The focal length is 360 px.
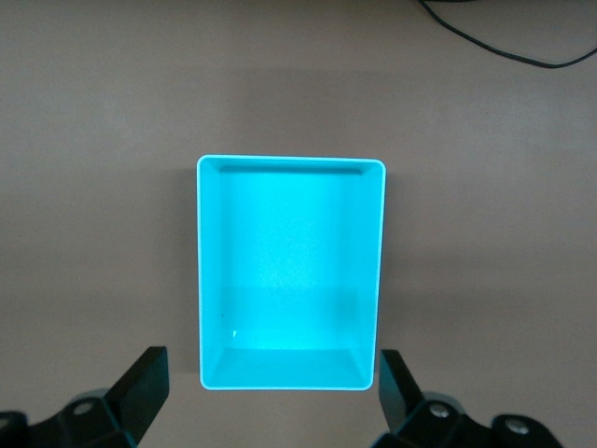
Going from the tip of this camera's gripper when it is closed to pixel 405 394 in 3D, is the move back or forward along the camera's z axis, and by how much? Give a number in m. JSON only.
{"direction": "back", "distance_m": 0.049}

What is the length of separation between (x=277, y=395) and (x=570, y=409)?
1.643 feet

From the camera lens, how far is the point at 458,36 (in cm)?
53.8

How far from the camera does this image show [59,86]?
532 millimetres

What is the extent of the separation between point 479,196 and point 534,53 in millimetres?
229

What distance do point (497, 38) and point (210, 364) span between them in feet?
2.099

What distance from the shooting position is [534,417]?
0.610 meters

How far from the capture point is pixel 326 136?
55.1cm

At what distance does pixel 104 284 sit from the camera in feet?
1.864

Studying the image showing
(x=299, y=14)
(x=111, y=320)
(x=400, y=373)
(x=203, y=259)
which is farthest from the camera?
(x=111, y=320)

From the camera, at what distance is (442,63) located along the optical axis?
54.2cm

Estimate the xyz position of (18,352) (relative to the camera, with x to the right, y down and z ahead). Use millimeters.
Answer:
(-456, 205, 578)

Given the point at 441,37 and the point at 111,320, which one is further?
the point at 111,320

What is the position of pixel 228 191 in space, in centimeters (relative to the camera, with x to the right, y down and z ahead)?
(-11.1, -5.1, 55.2)

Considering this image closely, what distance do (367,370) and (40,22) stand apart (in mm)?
685

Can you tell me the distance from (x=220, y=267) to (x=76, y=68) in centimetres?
36.4

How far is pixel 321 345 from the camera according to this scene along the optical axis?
1.920ft

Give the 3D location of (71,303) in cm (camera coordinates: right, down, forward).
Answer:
(-36.6, 12.5, 57.0)

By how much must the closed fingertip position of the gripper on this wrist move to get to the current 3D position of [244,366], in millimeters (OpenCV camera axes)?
(-72, 149, 369)

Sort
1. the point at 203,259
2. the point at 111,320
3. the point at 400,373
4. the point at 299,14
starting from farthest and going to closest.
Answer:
the point at 111,320 > the point at 299,14 > the point at 203,259 > the point at 400,373

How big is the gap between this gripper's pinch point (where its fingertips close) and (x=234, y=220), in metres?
0.409

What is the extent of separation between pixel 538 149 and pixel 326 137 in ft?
1.101

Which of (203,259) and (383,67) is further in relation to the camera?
(383,67)

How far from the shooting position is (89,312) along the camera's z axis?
57.3 centimetres

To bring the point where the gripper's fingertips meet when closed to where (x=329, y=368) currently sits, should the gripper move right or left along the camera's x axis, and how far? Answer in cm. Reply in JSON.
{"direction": "right", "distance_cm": 5.4}

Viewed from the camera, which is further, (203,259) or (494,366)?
(494,366)

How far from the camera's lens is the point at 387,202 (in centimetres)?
56.5
